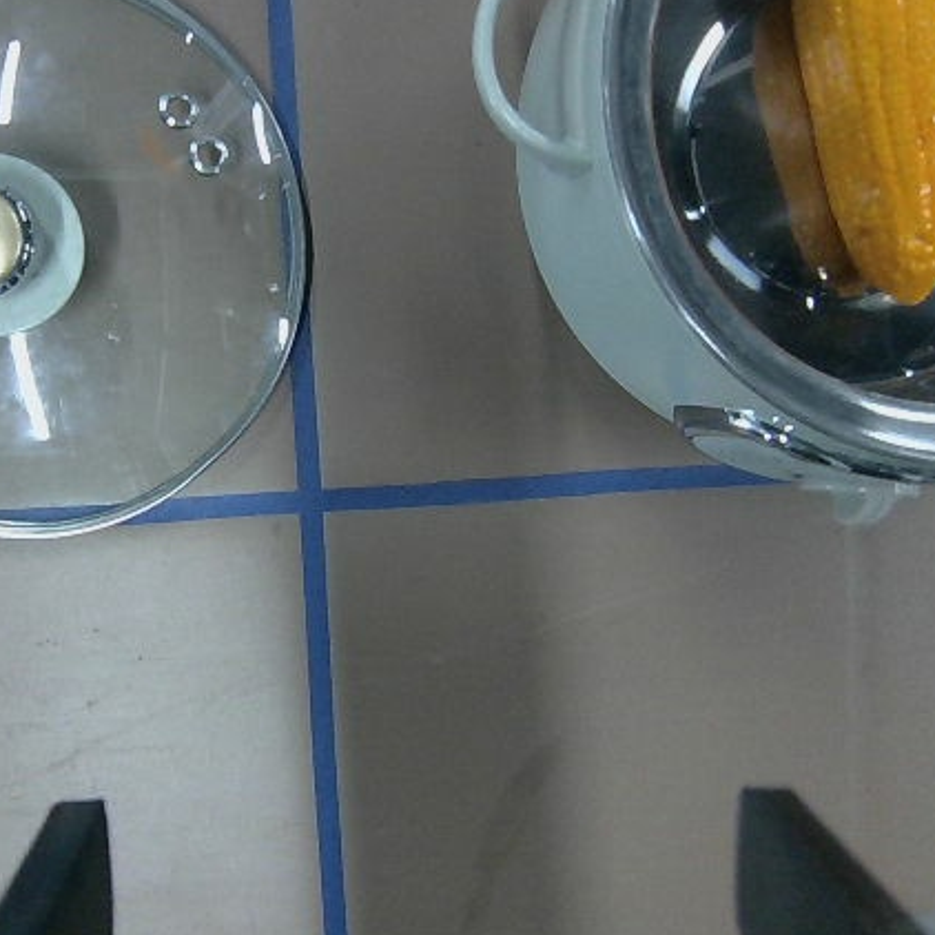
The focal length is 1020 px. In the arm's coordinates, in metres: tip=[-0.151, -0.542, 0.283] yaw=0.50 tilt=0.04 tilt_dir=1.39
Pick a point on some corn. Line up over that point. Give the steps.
Corn: at (869, 25)
Going straight down, the gripper lands at: (348, 535)
Gap right in the image ~ 0.175 m
Gap up in the image ~ 0.186 m
Image right, in the arm's axes = (cos(yaw), sin(yaw)) = (cos(0.50), sin(0.50)) = (0.878, 0.479)
Image up, in the arm's axes = (-sin(yaw), cos(yaw)) = (-0.479, 0.878)
Move = gap right * image right + gap up * image up = 0.175 * (0.878, 0.479) + 0.186 * (-0.479, 0.878) = (0.065, 0.247) m
New position = tip + move = (-0.151, -0.542) + (0.065, 0.247) = (-0.086, -0.295) m
Distance to move = sqrt(0.065**2 + 0.247**2) = 0.255 m
Lined up before the move (within 0.02 m)? 0.255 >= 0.02, so no
